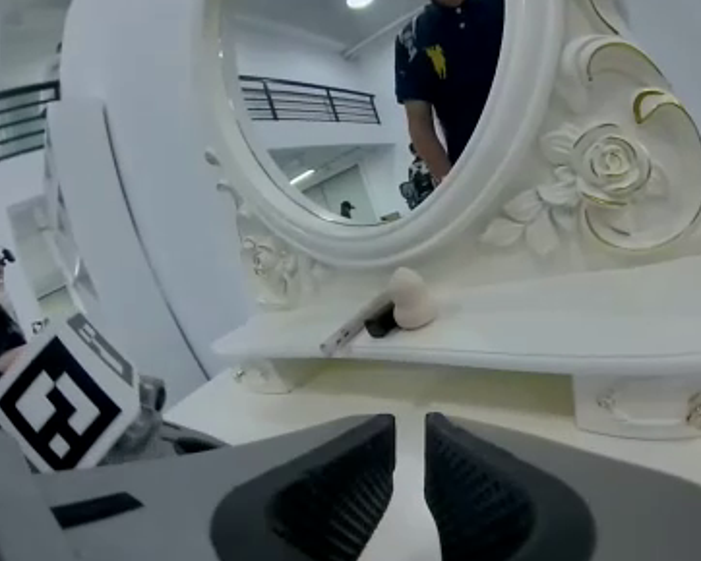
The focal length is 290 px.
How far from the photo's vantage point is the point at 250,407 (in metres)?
0.451

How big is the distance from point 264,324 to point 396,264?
0.966 feet

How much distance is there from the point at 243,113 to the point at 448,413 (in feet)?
1.855

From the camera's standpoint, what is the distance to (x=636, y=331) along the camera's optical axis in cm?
12.9

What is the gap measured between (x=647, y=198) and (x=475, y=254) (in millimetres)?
174

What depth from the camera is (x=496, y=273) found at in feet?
0.927

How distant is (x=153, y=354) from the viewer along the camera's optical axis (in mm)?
1216

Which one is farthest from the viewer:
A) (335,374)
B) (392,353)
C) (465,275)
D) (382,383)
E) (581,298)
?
(335,374)

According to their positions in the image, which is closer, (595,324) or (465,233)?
(595,324)

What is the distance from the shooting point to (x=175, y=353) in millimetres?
1278

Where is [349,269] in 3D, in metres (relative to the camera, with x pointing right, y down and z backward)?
(-0.002, -0.015, -0.417)

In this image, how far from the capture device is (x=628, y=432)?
0.448 feet

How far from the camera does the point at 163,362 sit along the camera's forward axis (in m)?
1.243

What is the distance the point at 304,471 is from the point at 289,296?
0.469 meters

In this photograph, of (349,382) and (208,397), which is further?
(208,397)

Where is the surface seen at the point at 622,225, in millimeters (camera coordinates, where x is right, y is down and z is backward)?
(228, -47, -180)

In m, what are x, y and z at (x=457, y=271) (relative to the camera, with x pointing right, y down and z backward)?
(0.120, -0.009, -0.312)

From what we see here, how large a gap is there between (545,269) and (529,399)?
0.421 feet

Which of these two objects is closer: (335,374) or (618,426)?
(618,426)

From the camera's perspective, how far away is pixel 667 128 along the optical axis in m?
0.126

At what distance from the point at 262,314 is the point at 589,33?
65.4cm

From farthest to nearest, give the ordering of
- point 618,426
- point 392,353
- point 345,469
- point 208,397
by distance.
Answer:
point 208,397, point 392,353, point 618,426, point 345,469

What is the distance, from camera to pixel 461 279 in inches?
12.31
